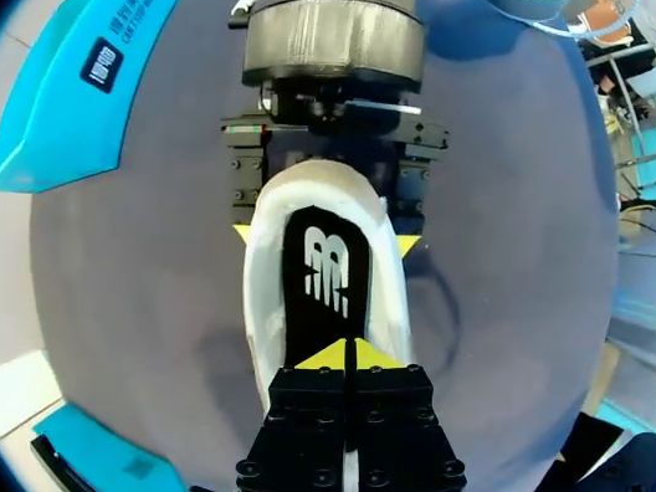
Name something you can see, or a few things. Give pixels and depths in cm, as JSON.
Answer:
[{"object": "black insole", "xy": [324, 288], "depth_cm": 17.6}]

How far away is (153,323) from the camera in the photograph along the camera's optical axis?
0.225 meters

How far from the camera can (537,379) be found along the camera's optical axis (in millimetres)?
206

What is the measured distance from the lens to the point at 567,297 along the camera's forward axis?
201mm

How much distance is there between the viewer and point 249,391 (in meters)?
0.222

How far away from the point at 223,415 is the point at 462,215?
314 millimetres

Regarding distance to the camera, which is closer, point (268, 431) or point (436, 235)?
point (268, 431)

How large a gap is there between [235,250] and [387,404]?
0.181 m

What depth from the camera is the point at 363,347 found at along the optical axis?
0.105 m

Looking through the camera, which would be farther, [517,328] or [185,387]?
[185,387]

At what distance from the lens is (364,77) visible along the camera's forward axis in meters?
0.063

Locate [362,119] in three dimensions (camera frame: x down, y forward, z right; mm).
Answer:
(-66, 125, 17)

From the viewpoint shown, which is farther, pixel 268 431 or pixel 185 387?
pixel 185 387

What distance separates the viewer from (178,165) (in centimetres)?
21.7

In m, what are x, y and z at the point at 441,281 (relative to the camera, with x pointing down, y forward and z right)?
(0.031, 0.208, 0.096)

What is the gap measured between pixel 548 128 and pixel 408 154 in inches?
8.75

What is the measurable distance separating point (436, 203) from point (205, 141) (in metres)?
0.217

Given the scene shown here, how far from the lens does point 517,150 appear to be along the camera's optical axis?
7.80 inches
